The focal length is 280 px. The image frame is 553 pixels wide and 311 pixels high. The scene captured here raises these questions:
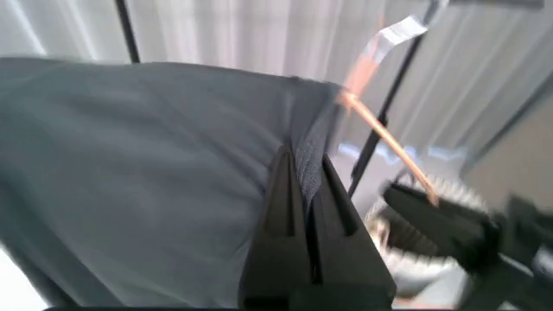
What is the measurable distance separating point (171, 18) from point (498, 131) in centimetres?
188.7

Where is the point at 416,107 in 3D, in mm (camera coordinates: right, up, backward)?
(792, 281, -1567)

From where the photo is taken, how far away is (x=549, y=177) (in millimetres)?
1312

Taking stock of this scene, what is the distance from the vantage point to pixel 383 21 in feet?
3.947

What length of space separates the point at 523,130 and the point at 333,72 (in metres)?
1.036

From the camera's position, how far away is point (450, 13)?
121.3 centimetres

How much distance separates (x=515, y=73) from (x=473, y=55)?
0.985 ft

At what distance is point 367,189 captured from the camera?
1.649 meters

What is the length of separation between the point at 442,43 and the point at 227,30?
99.6cm

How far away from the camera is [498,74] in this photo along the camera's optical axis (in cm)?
145.8

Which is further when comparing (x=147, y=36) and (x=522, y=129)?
(x=522, y=129)

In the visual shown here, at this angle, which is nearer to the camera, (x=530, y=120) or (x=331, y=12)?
(x=331, y=12)

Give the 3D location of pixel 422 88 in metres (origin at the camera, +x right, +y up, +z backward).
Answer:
(0.786, 0.366, -1.479)

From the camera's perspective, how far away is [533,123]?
4.556 feet

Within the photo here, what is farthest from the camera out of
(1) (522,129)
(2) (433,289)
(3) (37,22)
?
(1) (522,129)

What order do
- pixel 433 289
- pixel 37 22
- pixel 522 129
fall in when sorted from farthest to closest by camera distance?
1. pixel 522 129
2. pixel 433 289
3. pixel 37 22

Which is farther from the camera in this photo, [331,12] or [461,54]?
[461,54]

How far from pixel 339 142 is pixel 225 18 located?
0.950m

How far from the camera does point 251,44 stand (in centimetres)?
124.8

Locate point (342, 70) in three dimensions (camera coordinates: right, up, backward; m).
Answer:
(0.326, 0.419, -1.346)

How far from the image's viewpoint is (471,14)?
4.017ft

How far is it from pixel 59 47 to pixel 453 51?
5.849 feet

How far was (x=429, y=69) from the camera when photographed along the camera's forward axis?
1.402 meters
